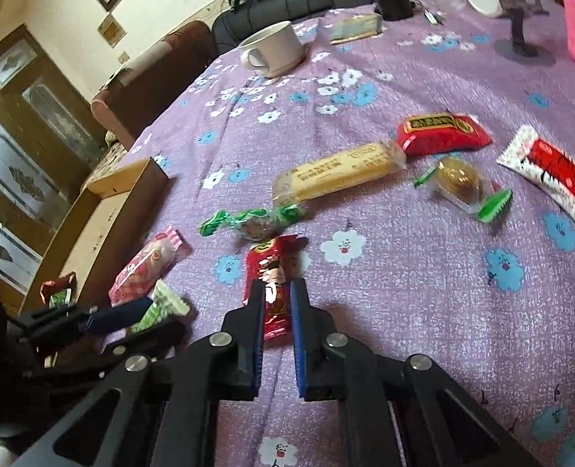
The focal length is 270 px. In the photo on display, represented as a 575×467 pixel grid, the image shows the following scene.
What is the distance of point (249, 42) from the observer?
33.5cm

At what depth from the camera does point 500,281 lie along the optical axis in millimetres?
96

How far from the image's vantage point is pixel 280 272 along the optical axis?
0.140m

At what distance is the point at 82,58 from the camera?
1.817 meters

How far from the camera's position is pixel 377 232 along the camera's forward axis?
14.3 cm

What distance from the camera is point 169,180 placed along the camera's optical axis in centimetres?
29.6

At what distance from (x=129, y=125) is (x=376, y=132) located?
4.513 ft

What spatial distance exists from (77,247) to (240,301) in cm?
32.4

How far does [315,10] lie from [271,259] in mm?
1401

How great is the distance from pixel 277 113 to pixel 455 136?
0.183 metres

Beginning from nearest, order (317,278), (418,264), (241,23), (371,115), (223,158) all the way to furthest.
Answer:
(418,264) → (317,278) → (371,115) → (223,158) → (241,23)

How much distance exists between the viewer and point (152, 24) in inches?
57.46

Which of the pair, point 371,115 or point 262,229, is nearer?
point 262,229

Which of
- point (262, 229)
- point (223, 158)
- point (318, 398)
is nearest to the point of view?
point (318, 398)

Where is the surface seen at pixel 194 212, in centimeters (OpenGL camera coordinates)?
(-8.3, 1.8, -23.3)

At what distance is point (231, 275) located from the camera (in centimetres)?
17.3

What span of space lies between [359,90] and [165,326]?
0.247 meters

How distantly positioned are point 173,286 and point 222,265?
0.047 m

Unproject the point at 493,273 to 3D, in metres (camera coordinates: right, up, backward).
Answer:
(0.096, -0.020, -0.100)

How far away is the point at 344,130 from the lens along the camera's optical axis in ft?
0.657

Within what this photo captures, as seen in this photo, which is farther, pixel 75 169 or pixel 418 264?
pixel 75 169

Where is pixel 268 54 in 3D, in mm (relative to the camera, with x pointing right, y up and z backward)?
(-23, 236, -305)

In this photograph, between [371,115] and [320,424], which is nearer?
[320,424]
